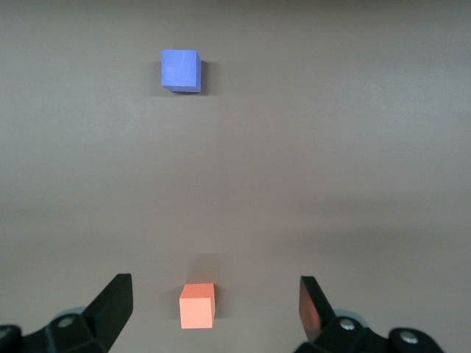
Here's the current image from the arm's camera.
Down or up in the picture: which way must the blue block at pixel (180, 64) go to end up at the orange block at pixel (196, 298)?
=> down
If you had to move the orange block at pixel (196, 298) by hand to line it up with the gripper, which sideways direction in the image would you move it?
=> right
gripper left or right of the blue block at pixel (180, 64)?
=> right
